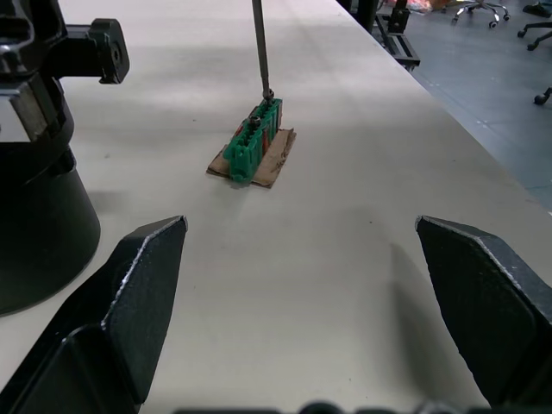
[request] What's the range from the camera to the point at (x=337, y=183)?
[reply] 14.0 centimeters
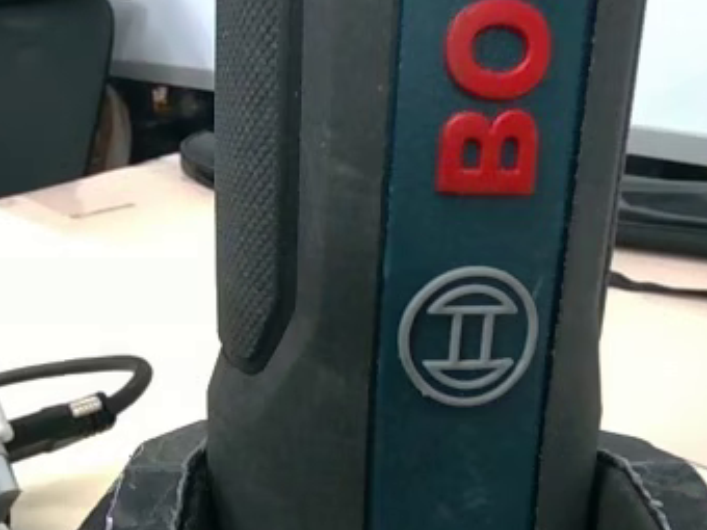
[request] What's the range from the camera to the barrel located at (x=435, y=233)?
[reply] 6.4 centimeters
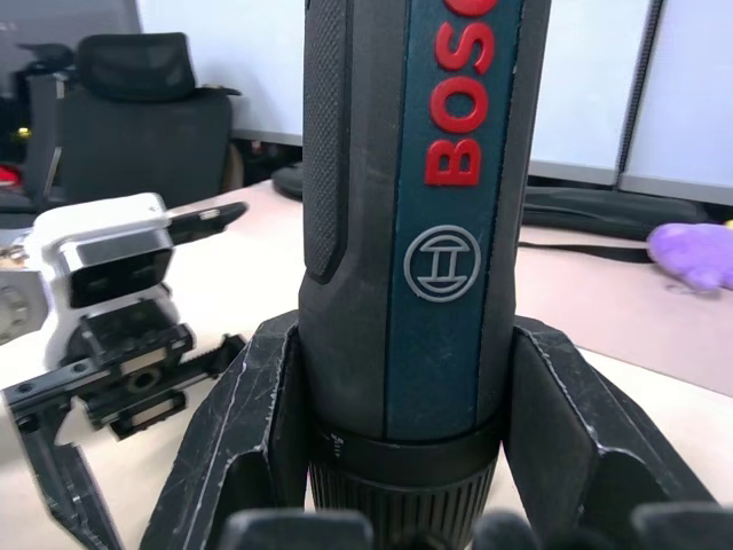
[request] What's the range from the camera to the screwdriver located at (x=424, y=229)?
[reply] 6.4 centimeters
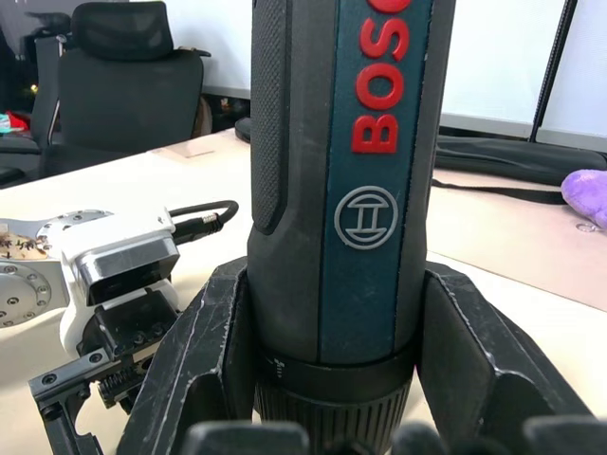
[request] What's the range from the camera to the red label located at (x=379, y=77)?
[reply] 6.1 centimeters
